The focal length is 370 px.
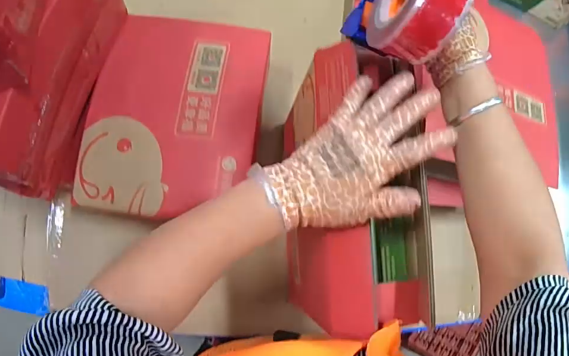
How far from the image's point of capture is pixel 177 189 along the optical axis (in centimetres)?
50.2

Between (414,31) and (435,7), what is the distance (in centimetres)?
2.7

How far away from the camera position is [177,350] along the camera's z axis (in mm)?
276

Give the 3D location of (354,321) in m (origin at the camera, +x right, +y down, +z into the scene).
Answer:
(0.064, 0.138, 0.328)

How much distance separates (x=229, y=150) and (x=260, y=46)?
17.6cm

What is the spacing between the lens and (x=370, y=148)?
1.029 feet

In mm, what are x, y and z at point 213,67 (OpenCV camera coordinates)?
(-113, -168, 539)

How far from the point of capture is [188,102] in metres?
0.523

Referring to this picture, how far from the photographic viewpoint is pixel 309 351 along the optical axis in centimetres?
27.7

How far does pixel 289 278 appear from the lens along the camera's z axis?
1.973ft

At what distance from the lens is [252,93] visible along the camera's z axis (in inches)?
21.42

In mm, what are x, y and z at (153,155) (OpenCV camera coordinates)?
(-191, -32, 503)

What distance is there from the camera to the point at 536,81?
0.580m

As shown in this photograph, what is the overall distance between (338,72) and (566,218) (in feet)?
2.644

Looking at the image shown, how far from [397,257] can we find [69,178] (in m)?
0.478

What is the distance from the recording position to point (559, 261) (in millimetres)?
253
